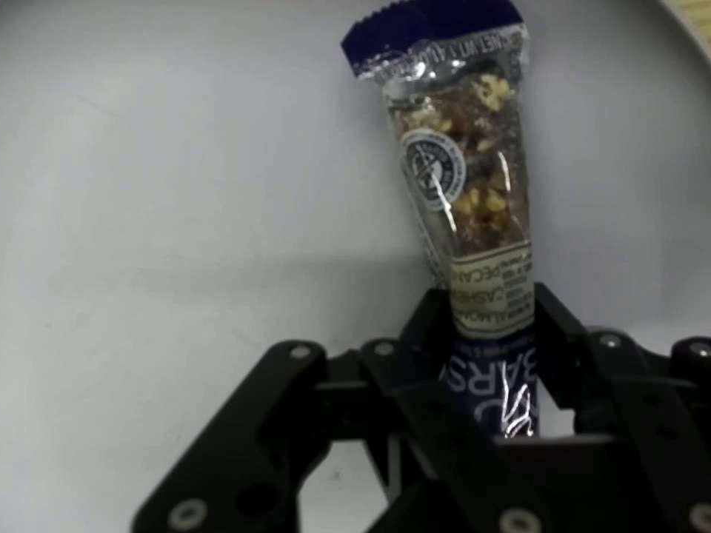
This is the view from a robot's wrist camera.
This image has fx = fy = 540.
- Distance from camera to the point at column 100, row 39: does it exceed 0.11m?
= yes
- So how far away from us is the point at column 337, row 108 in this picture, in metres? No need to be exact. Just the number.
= 0.15
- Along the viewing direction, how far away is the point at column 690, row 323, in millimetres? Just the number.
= 171
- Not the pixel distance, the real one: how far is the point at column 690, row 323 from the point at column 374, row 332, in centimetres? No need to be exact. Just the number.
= 10
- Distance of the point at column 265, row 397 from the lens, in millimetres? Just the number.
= 107
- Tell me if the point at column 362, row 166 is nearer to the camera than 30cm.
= yes
